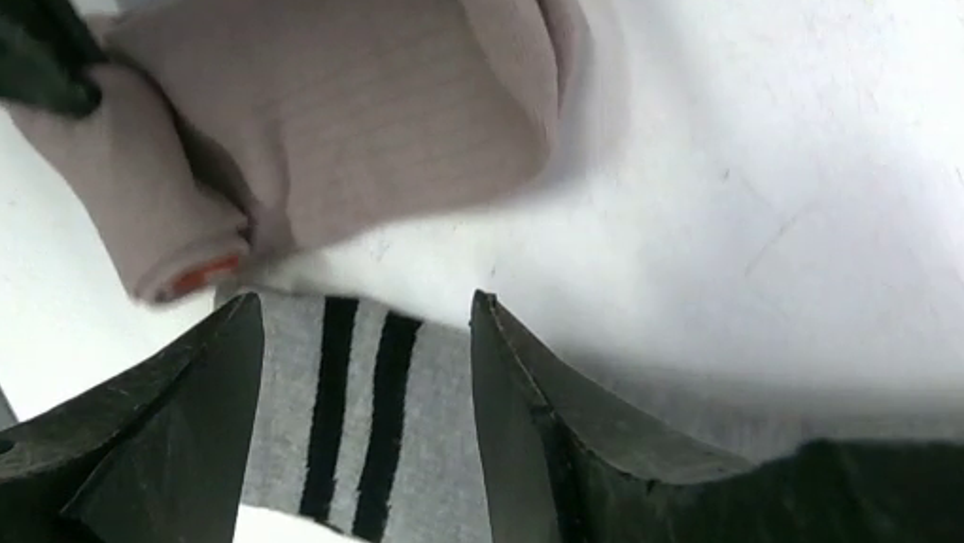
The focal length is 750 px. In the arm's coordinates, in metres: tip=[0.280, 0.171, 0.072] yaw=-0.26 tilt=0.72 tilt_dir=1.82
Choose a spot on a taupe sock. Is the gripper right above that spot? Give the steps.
Taupe sock: pixel (363, 74)
Where the gripper would land: (459, 236)
Offset right in the picture ≈ -0.024 m
Offset up in the picture ≈ 0.042 m
Picture right, in the arm's axes = (cos(yaw), sin(yaw)) = (cos(-0.26), sin(-0.26)) = (0.966, -0.257)
Picture up, in the arm's axes = (-sin(yaw), cos(yaw)) = (0.257, 0.966)
Move = offset right * picture right + offset up * picture up = -0.024 * (0.966, -0.257) + 0.042 * (0.257, 0.966) = (-0.012, 0.047) m
Goal = tip + move = (0.280, 0.171) + (-0.012, 0.047) = (0.268, 0.218) m
Distance to move = sqrt((-0.012)^2 + 0.047^2) = 0.049 m
Lined up (within 0.02 m)? 0.049 >= 0.02, so no
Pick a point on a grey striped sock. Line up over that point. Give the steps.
Grey striped sock: pixel (363, 437)
Where the gripper would land: (459, 236)
Offset right in the picture ≈ -0.025 m
Offset up in the picture ≈ -0.064 m
Picture right, in the arm's axes = (cos(yaw), sin(yaw)) = (cos(-0.26), sin(-0.26)) = (0.966, -0.257)
Picture up, in the arm's axes = (-sin(yaw), cos(yaw)) = (0.257, 0.966)
Move = offset right * picture right + offset up * picture up = -0.025 * (0.966, -0.257) + (-0.064) * (0.257, 0.966) = (-0.041, -0.055) m
Goal = tip + move = (0.280, 0.171) + (-0.041, -0.055) = (0.239, 0.116) m
Distance to move = sqrt((-0.041)^2 + (-0.055)^2) = 0.069 m
Lined up already (within 0.02 m)? 0.069 >= 0.02, so no
